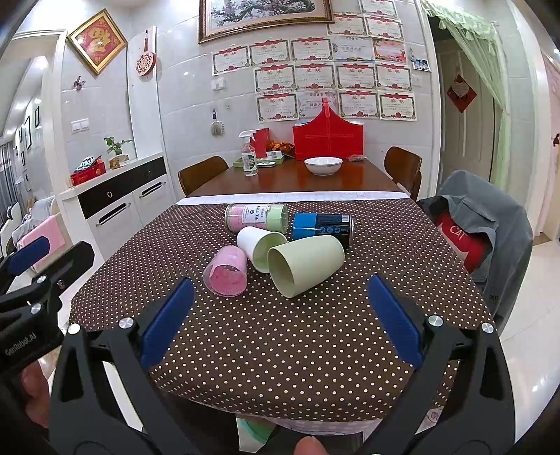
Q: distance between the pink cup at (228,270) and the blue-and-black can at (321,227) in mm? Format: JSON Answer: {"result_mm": 183}
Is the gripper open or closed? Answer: Open
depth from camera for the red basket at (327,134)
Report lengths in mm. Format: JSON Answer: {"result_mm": 1161}
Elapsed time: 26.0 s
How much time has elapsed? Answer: 26.0 seconds
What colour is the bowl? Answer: White
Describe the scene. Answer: A dining table with a dark, white-dotted cloth holds several cups and cans lying on their sides. Behind them are a white bowl, a bottle and a red item on the bare wooden part of the table. Chairs stand around the table, and framed certificates hang on the wall.
